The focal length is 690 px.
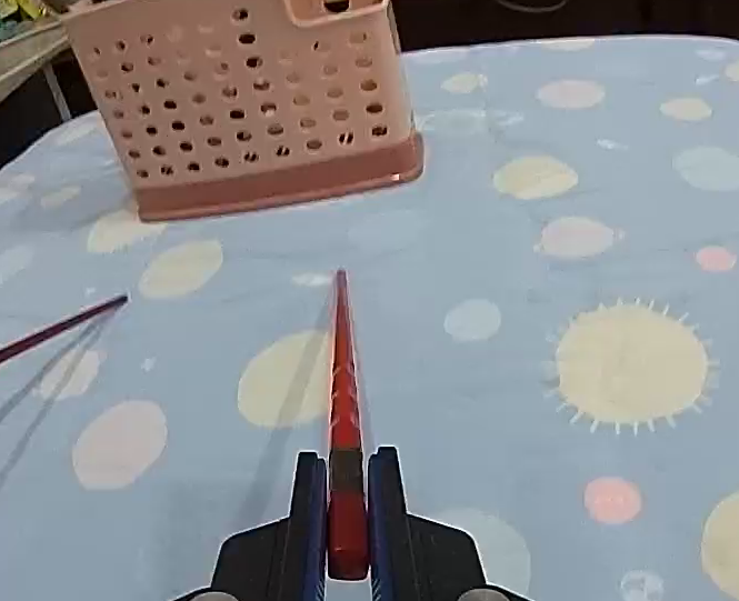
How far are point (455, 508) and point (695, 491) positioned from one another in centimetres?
8.4

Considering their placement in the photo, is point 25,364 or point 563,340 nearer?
point 563,340

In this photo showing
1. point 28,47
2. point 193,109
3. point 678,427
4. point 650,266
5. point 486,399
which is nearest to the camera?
point 678,427

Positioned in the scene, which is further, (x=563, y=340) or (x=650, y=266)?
(x=650, y=266)

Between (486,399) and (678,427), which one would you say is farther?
(486,399)

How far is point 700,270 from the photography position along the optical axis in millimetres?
290

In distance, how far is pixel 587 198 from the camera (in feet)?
1.15

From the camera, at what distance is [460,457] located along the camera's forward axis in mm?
245

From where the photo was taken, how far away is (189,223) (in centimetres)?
41.4

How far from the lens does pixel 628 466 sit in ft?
0.74

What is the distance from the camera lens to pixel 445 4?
0.74m

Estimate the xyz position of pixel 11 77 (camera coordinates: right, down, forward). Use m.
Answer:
(-0.368, -0.232, 0.617)

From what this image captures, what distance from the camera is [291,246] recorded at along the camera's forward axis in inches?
14.52

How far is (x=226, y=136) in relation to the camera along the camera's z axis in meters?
0.39

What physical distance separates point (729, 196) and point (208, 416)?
0.28m

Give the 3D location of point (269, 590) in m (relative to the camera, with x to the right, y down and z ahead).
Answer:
(-0.012, 0.036, 0.079)

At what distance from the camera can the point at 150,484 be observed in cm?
26.3

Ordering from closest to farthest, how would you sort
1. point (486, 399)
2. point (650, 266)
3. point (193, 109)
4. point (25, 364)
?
1. point (486, 399)
2. point (650, 266)
3. point (25, 364)
4. point (193, 109)

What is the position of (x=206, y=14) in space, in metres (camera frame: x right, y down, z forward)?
(-0.086, -0.152, 0.337)

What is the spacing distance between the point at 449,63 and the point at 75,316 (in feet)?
1.15

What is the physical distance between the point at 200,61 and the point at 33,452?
0.22 meters

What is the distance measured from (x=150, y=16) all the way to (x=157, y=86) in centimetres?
4.4

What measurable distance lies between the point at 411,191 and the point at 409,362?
0.14m
